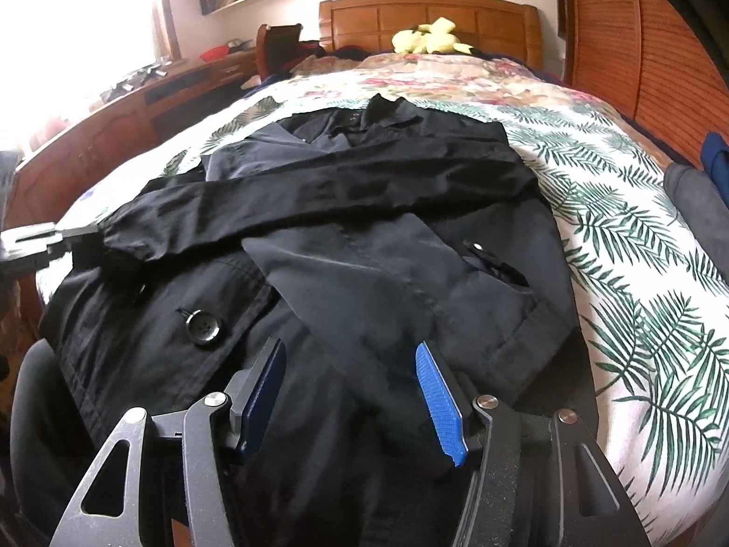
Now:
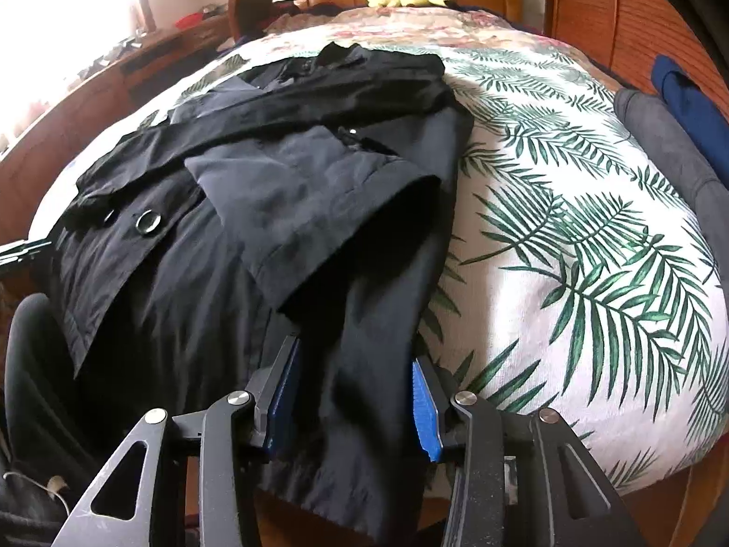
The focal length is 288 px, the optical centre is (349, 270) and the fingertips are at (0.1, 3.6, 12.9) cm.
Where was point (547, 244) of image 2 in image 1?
[641, 366]
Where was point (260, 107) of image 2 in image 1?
[338, 178]
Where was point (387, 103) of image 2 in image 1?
[478, 189]
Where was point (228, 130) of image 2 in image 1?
[302, 207]
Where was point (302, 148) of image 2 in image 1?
[405, 251]
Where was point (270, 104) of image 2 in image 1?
[349, 176]
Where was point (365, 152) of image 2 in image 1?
[495, 278]
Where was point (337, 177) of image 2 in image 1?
[473, 313]
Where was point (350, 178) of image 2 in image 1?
[492, 320]
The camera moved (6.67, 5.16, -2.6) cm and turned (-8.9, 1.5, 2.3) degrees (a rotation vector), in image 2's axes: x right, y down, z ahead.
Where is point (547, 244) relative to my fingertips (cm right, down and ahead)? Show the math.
Match in image 1: (641, 366)
Lens distortion: too large to triangulate
Estimated depth ≈ 14.0 cm
Right of the camera ≈ 11.7 cm
Down from the camera ≈ -1.6 cm
From the fingertips = (right, down, depth) - fingertips = (11.7, -1.6, 14.0) - (0.1, 3.6, 12.9) = (11.6, -5.2, 1.1) cm
Between the fingers? no
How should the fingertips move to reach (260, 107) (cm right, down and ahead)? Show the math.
Match in image 1: (338, 178)
Lens distortion: too large to triangulate
Estimated depth ≈ 24.4 cm
Right of the camera ≈ -8.9 cm
Down from the camera ≈ -16.3 cm
From the fingertips = (right, down, depth) - fingertips = (-8.9, -16.3, 24.4) - (0.1, 3.6, 12.9) = (-9.0, -19.9, 11.5) cm
Between the fingers? no
